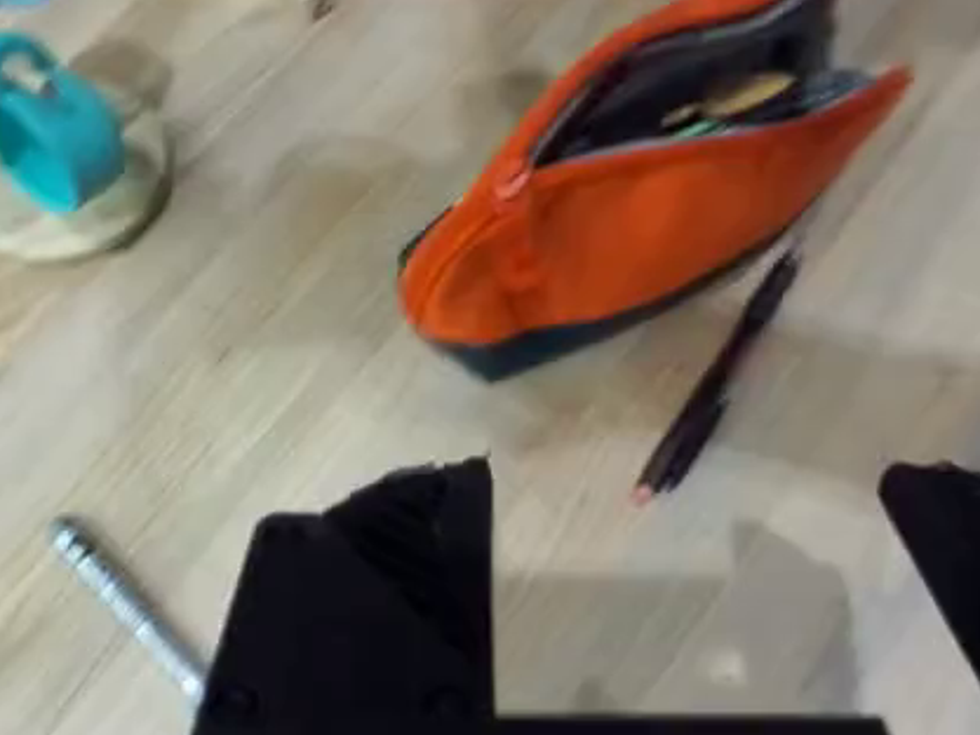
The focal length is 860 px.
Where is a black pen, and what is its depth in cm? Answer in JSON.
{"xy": [701, 412], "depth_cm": 37.2}
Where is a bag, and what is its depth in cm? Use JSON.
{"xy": [692, 137], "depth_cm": 31.4}
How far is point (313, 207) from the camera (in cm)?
41.3
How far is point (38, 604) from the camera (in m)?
0.364
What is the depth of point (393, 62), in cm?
43.6
